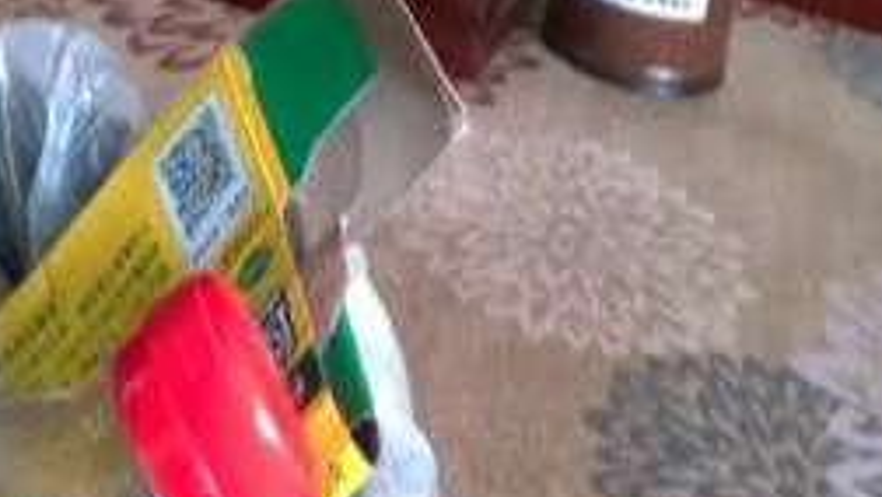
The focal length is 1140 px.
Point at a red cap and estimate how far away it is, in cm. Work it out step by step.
Location: (208, 407)
Edges: (138, 461), (290, 389)
Size in the image = √((290 − 138)² + (461 − 389)²) = 168 px
Physical size ≈ 2.2 cm
Distance = focal length × physical size ÷ size in the image = 1140 × 2.2 ÷ 168 = 14.9 cm
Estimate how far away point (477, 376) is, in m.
0.868
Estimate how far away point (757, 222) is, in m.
1.113
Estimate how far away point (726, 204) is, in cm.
113.2
